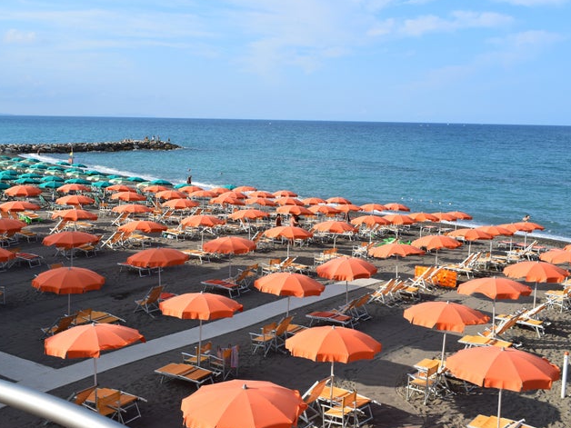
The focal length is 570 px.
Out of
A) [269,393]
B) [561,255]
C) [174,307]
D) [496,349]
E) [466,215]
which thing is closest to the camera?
[269,393]

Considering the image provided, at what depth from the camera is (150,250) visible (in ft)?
50.1

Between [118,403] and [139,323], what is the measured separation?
195 inches

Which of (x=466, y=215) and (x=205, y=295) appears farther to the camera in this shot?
(x=466, y=215)

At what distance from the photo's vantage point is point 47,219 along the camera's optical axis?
90.8 ft

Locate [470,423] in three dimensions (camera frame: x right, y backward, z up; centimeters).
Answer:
(295, -927, -335)

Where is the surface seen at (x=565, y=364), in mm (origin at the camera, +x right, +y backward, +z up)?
(5145, -10744, -2773)

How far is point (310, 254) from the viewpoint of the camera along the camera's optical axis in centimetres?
2313

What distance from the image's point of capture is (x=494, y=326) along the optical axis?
13.6m

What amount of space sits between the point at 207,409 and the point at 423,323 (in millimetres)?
5168

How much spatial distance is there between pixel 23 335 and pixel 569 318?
551 inches

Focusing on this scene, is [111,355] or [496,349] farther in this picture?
[111,355]

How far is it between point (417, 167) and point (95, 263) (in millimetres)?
61322

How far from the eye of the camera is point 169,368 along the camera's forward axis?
10.6 meters

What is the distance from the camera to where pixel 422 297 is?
17.5 m

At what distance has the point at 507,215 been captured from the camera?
4040 centimetres

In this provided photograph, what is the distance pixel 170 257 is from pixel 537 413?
9.13 m

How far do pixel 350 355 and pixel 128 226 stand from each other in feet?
38.5

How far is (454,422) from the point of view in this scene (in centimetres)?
974

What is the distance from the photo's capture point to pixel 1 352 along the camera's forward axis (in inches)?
459

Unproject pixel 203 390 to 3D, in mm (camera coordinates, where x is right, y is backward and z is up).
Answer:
(-1091, -7571, -2339)

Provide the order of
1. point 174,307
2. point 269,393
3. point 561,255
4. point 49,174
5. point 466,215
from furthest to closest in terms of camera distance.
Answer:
point 49,174 > point 466,215 > point 561,255 > point 174,307 > point 269,393

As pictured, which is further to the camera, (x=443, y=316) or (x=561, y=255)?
(x=561, y=255)
